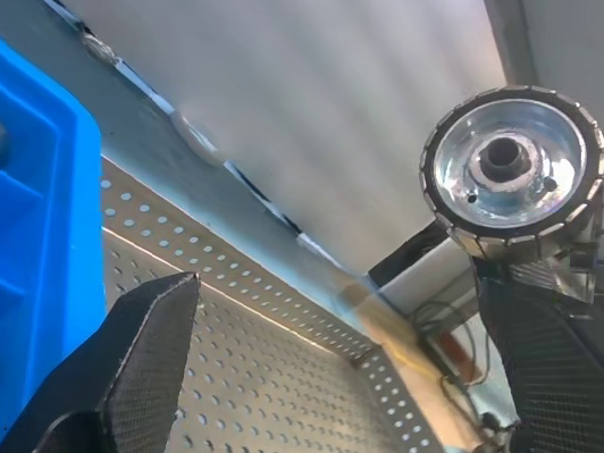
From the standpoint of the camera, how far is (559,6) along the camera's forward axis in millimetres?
518

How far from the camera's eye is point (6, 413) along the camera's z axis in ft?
0.355

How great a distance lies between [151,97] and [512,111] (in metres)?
0.534

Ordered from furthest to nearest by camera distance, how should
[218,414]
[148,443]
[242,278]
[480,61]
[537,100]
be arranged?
1. [480,61]
2. [242,278]
3. [218,414]
4. [537,100]
5. [148,443]

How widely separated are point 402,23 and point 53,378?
2.148 feet

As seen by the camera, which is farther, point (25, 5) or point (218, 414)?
point (25, 5)

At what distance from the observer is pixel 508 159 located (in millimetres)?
118

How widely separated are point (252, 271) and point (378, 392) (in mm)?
221

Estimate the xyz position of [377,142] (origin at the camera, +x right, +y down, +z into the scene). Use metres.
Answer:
(0.122, -0.136, 0.730)

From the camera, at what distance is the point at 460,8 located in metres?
0.626

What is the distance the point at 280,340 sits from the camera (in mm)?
370

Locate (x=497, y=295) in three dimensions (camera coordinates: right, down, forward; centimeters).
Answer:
(4.3, 1.5, 9.8)

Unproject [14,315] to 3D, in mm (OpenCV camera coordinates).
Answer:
(-86, 27, 130)

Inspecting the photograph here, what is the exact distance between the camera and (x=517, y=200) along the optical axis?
0.385 ft

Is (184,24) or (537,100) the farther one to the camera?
(184,24)

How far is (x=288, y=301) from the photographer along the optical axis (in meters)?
0.381

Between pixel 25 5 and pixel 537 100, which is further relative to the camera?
pixel 25 5

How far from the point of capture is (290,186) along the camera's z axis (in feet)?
2.380

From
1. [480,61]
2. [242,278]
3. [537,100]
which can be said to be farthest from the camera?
[480,61]

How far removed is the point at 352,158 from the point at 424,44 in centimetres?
19.9

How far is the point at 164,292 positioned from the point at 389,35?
2.054 feet

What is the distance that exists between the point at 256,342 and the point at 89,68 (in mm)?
325

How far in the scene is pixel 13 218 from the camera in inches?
6.62
